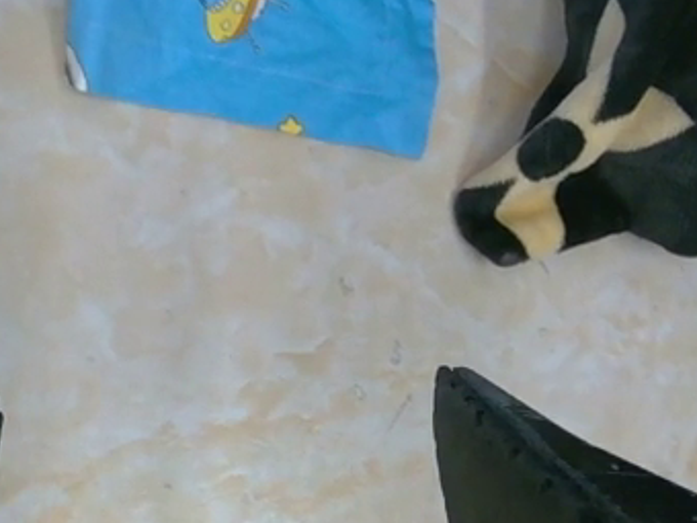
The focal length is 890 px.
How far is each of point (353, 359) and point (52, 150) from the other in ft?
0.51

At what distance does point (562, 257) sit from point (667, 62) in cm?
10.0

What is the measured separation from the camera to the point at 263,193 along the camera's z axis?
385 mm

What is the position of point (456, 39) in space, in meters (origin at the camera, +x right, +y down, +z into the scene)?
(0.050, -0.106, 0.440)

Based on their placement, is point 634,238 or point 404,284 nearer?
point 404,284

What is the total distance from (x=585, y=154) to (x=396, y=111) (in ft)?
0.28

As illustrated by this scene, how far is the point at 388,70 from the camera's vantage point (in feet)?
1.36

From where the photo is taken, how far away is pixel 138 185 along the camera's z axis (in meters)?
0.36

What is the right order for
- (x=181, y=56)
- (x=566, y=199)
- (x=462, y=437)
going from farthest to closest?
(x=566, y=199)
(x=181, y=56)
(x=462, y=437)

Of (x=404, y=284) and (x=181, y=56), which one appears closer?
(x=181, y=56)

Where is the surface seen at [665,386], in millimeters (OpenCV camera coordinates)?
(153, 62, 462)

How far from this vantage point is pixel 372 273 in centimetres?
40.2

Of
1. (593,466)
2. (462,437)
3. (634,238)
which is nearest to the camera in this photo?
(593,466)

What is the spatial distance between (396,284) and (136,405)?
130 millimetres

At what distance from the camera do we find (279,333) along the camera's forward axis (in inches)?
14.91

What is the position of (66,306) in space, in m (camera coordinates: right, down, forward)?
(-0.112, 0.018, 0.341)

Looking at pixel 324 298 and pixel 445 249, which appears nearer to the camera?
pixel 324 298

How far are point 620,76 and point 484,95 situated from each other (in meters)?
0.07

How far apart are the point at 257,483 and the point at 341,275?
0.318 ft

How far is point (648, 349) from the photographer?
0.46 meters

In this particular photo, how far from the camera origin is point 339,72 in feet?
1.33

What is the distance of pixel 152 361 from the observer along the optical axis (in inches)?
13.90

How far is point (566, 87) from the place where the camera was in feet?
1.45
